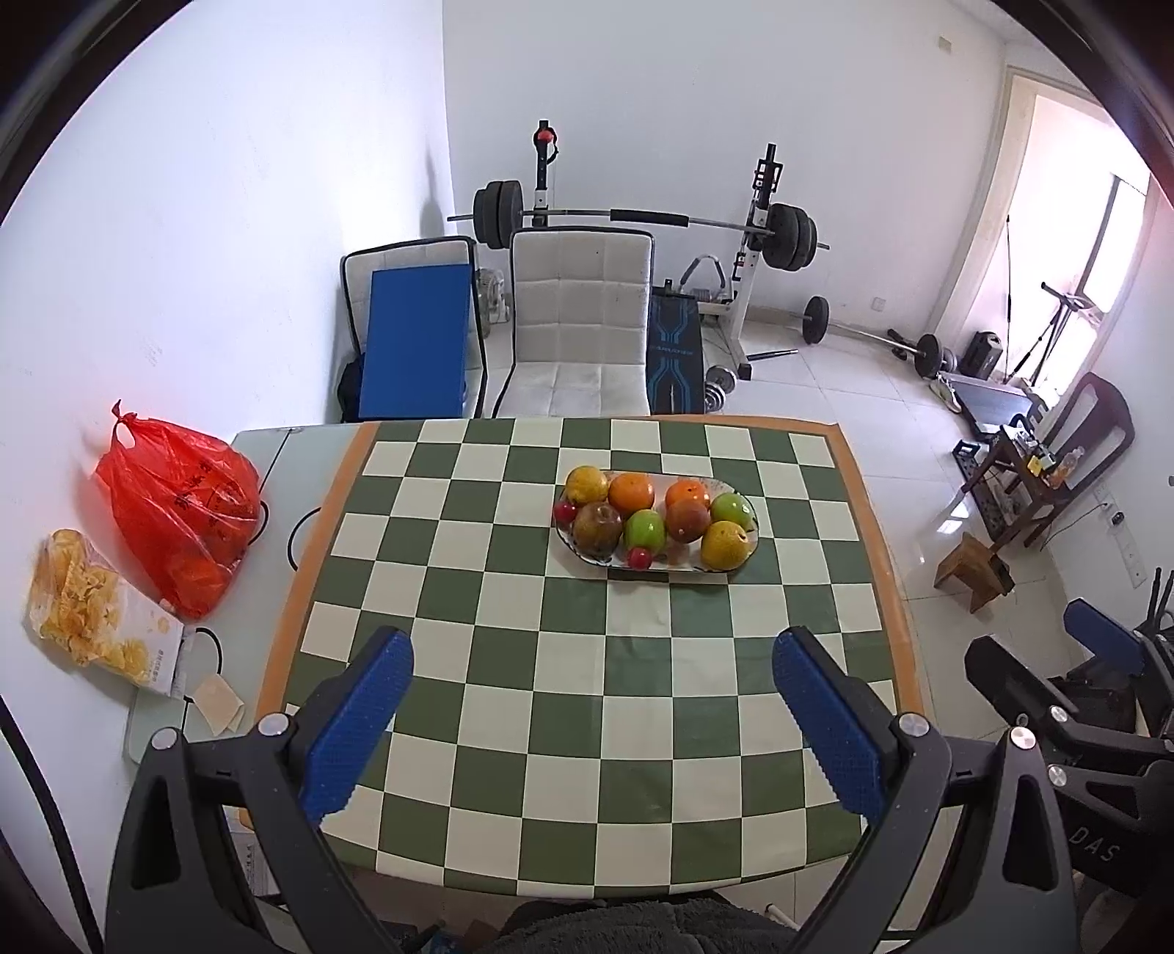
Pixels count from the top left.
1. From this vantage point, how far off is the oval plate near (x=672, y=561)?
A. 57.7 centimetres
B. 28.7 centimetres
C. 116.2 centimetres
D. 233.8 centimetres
A.
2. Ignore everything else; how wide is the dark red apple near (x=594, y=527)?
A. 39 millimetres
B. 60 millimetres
B.
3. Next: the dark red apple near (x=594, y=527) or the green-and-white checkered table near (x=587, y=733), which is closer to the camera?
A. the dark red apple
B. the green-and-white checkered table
B.
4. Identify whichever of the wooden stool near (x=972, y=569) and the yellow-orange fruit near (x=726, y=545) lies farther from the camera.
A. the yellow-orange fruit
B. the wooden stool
B.
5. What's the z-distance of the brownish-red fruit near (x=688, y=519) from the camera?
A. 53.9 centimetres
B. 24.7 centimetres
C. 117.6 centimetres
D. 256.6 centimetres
A.
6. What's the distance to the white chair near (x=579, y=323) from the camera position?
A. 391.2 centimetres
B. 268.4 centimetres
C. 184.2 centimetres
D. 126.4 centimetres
D.
